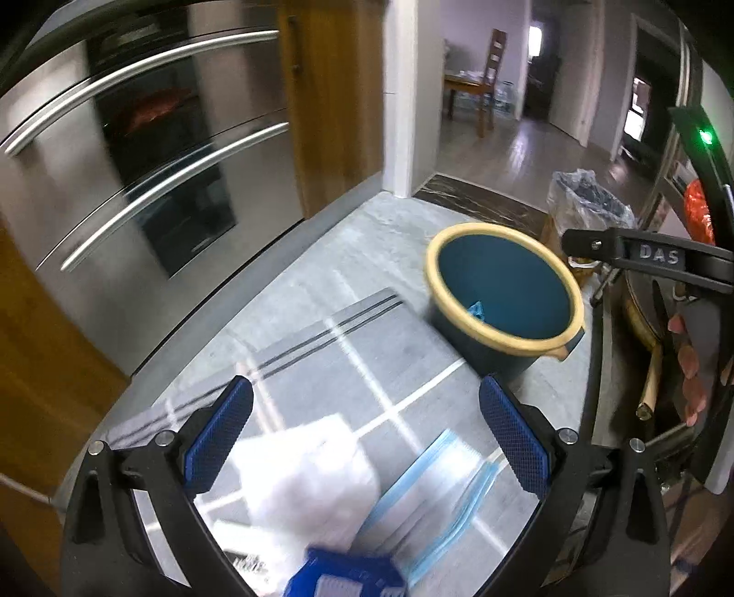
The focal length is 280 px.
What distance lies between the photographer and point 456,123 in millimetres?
1863

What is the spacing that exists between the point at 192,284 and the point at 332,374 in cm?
38.7

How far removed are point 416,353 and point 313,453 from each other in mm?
164

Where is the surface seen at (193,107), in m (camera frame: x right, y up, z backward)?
(-0.285, 0.327, -0.327)

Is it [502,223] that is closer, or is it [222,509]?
[222,509]

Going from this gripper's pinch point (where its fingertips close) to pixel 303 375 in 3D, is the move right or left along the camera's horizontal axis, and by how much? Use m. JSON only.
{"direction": "left", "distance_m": 0.069}

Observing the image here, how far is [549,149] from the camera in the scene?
5.623 feet

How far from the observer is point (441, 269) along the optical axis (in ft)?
1.443

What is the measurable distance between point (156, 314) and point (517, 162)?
1816 mm

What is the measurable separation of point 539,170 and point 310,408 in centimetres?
176.3

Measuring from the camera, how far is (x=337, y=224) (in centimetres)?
89.4

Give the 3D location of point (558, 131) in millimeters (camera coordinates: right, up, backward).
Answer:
(2370, 2070, -2354)

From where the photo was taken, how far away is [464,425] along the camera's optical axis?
269 millimetres

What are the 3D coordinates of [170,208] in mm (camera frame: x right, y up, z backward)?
(-337, 162, -391)

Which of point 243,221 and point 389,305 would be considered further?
point 243,221

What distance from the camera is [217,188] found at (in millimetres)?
460

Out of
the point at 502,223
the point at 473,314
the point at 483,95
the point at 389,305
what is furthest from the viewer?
the point at 483,95

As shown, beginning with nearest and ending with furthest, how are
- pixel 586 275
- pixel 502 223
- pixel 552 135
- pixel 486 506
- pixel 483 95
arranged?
pixel 486 506 → pixel 586 275 → pixel 502 223 → pixel 483 95 → pixel 552 135

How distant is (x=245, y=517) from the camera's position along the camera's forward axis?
0.206 metres

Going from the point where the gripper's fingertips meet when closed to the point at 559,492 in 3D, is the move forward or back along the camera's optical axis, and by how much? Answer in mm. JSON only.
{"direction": "back", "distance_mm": 88}

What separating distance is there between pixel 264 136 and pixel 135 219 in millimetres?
282

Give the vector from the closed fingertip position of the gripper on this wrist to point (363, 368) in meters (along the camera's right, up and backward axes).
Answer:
(0.000, -0.042, -0.189)

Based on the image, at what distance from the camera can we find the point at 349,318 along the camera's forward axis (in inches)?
14.33

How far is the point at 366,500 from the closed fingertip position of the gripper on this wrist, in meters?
0.185

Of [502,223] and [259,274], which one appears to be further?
[502,223]

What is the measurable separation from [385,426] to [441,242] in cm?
27.0

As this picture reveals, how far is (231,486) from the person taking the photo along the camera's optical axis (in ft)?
0.747
